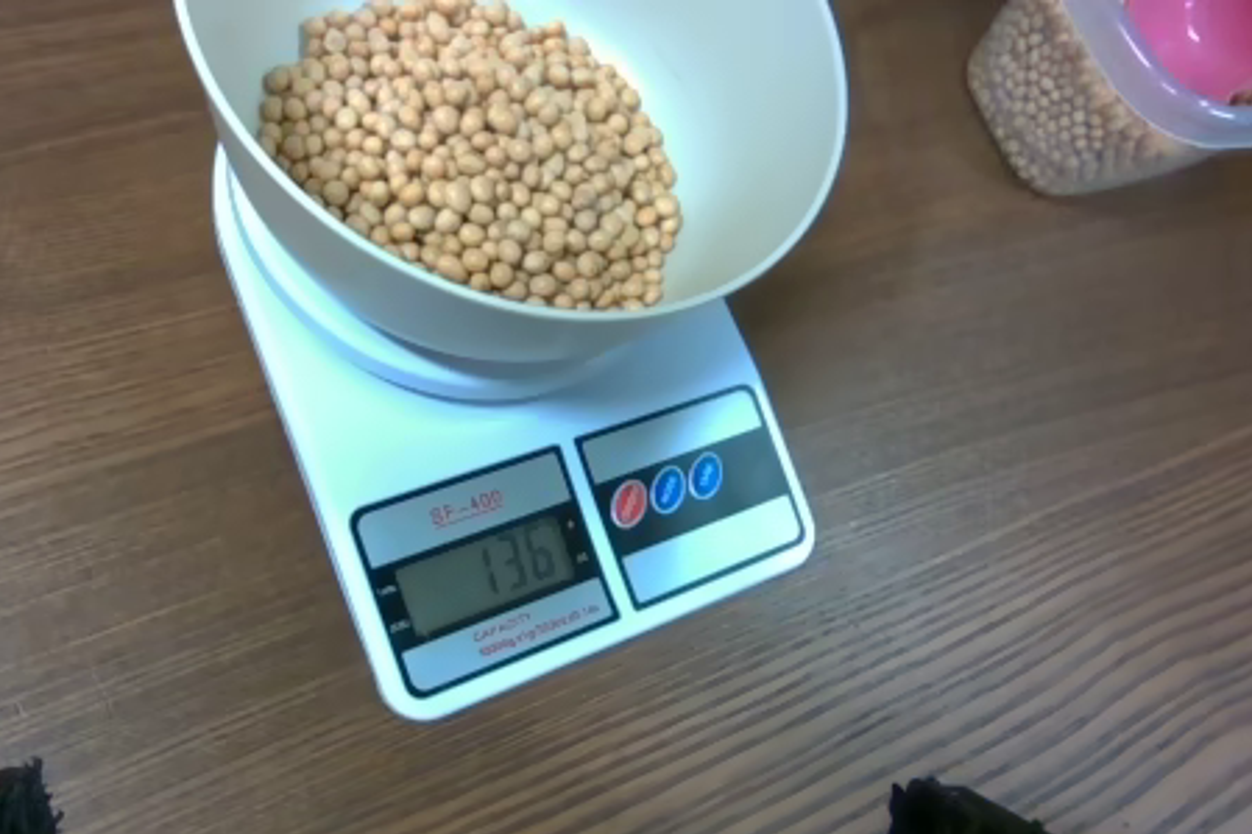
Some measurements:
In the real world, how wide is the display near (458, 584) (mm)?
Approx. 20 millimeters.
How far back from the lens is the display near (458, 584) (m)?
Approx. 0.258 meters.
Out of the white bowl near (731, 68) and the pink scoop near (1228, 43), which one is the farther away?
The pink scoop.
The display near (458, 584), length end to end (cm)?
Approx. 5.1 centimeters.
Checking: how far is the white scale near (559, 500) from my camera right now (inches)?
Approx. 10.7 inches.
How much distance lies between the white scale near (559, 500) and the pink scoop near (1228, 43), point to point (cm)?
Approx. 33.0 centimeters.
